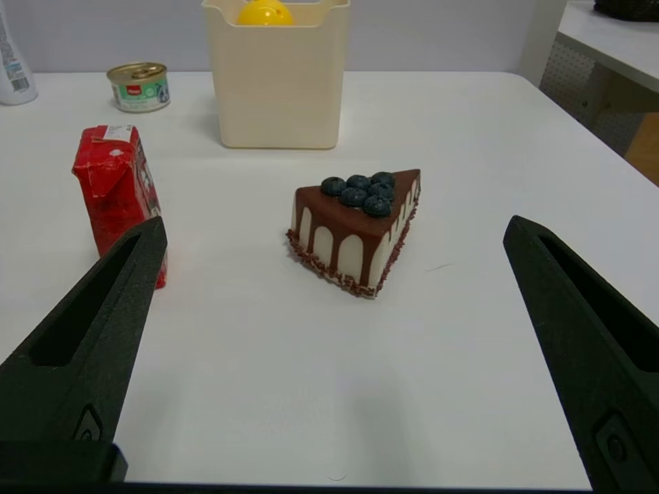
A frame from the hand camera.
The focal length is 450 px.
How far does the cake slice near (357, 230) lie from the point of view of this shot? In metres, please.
0.248 m from the camera.
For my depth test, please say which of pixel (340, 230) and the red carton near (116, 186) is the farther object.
pixel (340, 230)
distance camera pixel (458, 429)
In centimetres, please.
Roughly 20.9 cm from the viewpoint.
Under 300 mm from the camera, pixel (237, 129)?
nope
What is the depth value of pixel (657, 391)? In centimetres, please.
Around 7.1 cm.
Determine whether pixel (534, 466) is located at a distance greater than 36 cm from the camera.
nope
